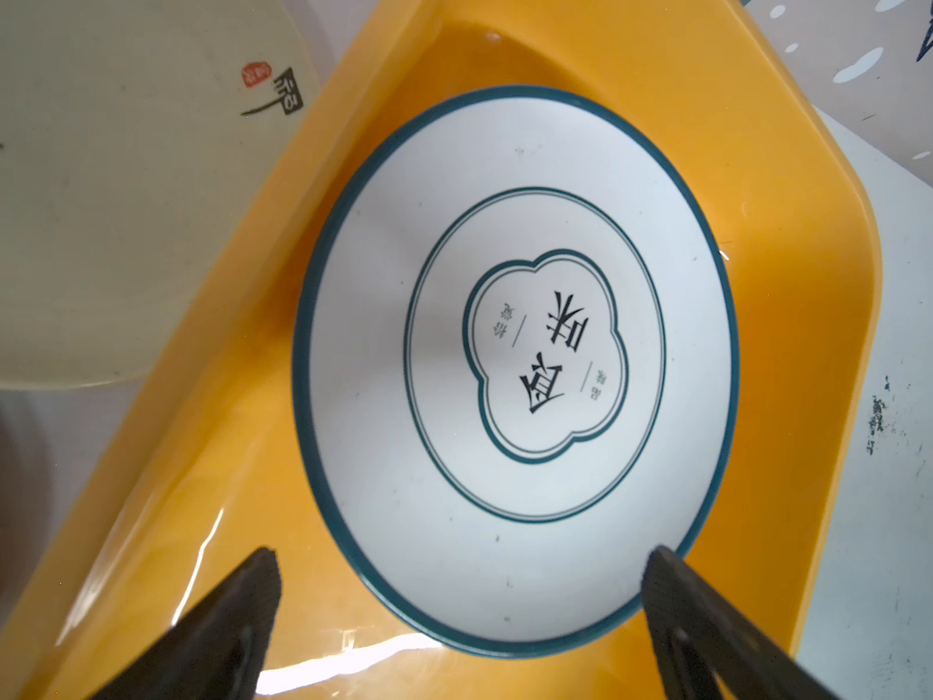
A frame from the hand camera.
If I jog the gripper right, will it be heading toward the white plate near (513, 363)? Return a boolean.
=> true
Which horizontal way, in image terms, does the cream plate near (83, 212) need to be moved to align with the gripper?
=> right
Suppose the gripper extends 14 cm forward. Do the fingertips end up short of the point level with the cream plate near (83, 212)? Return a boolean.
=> false
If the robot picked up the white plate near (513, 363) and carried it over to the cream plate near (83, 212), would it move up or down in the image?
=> up
